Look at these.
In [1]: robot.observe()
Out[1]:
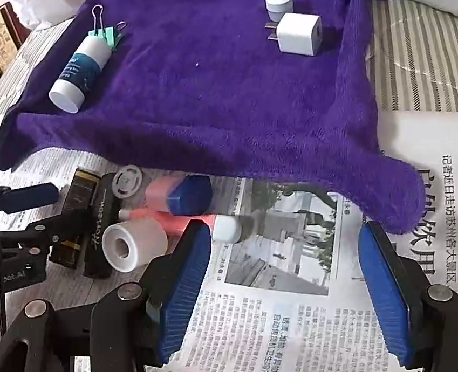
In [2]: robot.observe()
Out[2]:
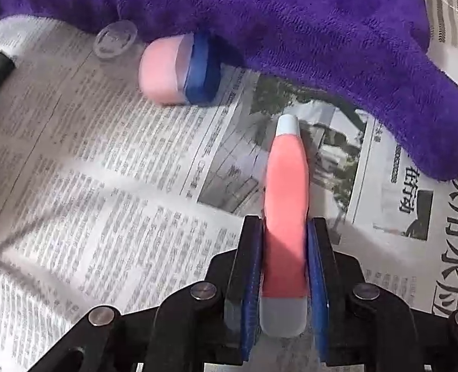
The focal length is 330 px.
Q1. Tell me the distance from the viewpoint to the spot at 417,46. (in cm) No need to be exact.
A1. About 10cm

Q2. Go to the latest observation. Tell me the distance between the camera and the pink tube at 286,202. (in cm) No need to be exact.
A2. About 12cm

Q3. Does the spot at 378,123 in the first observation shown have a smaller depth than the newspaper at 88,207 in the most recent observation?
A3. No

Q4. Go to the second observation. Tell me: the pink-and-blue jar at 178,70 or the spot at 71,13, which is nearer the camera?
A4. The pink-and-blue jar at 178,70

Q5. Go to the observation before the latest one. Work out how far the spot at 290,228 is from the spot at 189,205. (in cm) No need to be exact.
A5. About 6cm

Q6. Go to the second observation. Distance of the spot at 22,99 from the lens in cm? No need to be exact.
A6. About 17cm

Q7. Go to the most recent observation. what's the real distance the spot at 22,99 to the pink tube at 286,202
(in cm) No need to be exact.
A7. About 17cm

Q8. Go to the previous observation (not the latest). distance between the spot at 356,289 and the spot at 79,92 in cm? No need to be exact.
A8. About 28cm

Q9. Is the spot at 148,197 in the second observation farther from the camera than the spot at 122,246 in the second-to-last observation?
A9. No

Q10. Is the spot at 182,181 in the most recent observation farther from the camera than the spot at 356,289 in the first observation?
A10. No

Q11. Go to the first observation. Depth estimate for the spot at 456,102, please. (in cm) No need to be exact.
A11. About 19cm

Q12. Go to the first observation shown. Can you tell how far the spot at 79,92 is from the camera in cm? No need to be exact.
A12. About 28cm

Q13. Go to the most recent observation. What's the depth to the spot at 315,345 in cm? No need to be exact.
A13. About 11cm

